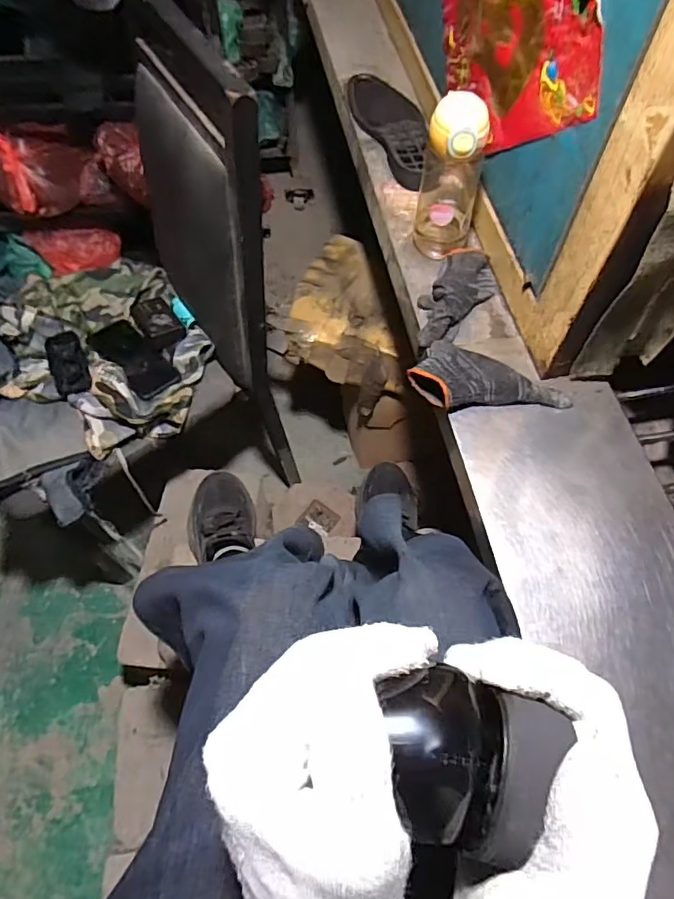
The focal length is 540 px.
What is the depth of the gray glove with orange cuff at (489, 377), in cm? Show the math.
Edge pixels: (427, 347), (570, 406)
Physical span parallel to the image plane ≈ 18.2 cm
Apparent span = √((570 - 427)² + (406 - 347)²) = 155 px
Distance = focal length × physical span / apparent span = 540 × 18.2 / 155 = 63.4 cm
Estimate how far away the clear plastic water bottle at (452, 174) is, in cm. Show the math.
Edge pixels: (465, 91), (438, 260)
Physical span parallel to the image plane ≈ 21.2 cm
Apparent span = √((465 - 438)² + (260 - 91)²) = 171 px
Distance = focal length × physical span / apparent span = 540 × 21.2 / 171 = 66.9 cm
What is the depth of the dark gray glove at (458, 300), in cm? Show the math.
Edge pixels: (418, 342), (494, 276)
Physical span parallel to the image plane ≈ 12.9 cm
Apparent span = √((494 - 418)² + (342 - 276)²) = 101 px
Distance = focal length × physical span / apparent span = 540 × 12.9 / 101 = 69.0 cm
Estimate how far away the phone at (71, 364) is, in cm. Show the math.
Edge pixels: (57, 333), (78, 394)
Physical span parallel to the image plane ≈ 10.4 cm
Apparent span = √((78 - 57)² + (394 - 333)²) = 65 px
Distance = focal length × physical span / apparent span = 540 × 10.4 / 65 = 86.4 cm
